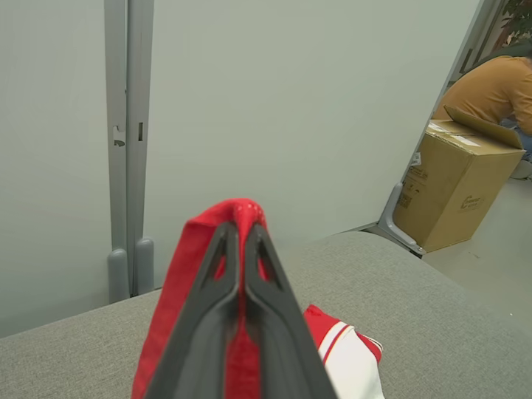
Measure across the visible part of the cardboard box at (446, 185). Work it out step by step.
Actual size: about 48.9 cm
Opposite edges: (414, 238), (487, 122)
Size in pixels = sqrt((487 - 414)^2 + (238 - 122)^2) = 137 px
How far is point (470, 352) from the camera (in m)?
0.46
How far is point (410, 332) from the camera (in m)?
0.47
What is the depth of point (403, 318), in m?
0.49
